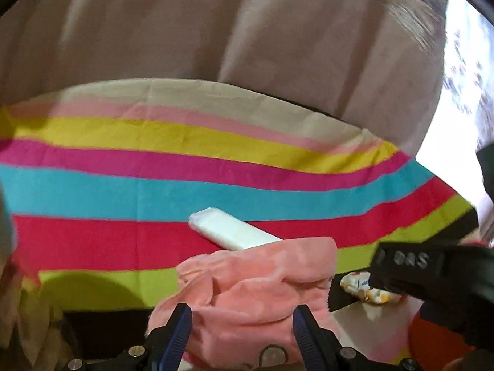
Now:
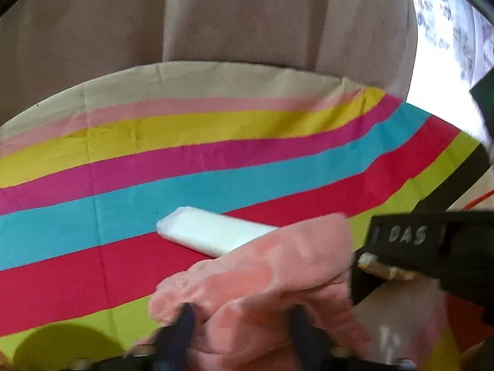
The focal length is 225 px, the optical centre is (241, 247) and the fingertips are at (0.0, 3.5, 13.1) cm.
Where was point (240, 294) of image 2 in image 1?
[251, 277]
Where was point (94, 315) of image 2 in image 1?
[122, 272]
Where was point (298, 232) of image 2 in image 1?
[300, 244]
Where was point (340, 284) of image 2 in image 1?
[322, 289]
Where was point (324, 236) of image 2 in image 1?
[317, 251]
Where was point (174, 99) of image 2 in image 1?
[221, 117]
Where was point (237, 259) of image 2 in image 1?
[251, 254]
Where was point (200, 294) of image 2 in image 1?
[219, 271]
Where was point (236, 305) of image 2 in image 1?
[246, 283]
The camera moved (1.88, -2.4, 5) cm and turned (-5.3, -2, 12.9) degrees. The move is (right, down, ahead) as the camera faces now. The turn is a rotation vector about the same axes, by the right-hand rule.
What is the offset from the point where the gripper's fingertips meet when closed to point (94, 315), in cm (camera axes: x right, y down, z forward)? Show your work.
Match in image 1: (122, 272)
Lens distortion: too large to triangulate
Depth: about 14.7 cm
Right of the camera: about -11.9 cm
Down from the camera: about 5.5 cm
From the fingertips = (right, down, depth) - fingertips = (-11.9, 5.5, 14.7) - (0.0, 3.5, 13.1) = (-11.9, 2.0, 1.6) cm
If I closed now, would that point be between the fingertips? no
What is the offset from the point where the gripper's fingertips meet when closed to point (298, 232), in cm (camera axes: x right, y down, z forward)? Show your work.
Match in image 1: (300, 244)
Lens distortion: small
Corrected for the turn = (300, 244) rotated by (5.3, 2, -12.9) degrees = (304, 209)
Disparity in y = 209 - 232 = -23 px
Pixels from centre = 209 - 247 = -38 px
Depth = (focal length * move down - pixels from centre * move ahead) / disparity = (225 * (-2.4) - (-38) * 5) / (-23) = (-540 - (-190)) / (-23) = -350 / (-23) = 15.2 cm
Right of the camera: about 4.0 cm
Down from the camera: about -1.1 cm
From the fingertips = (right, down, depth) - fingertips = (4.0, -1.1, 15.2) - (0.0, 3.5, 13.1) = (4.0, -4.6, 2.1) cm
If I closed now, would that point be between the fingertips? no
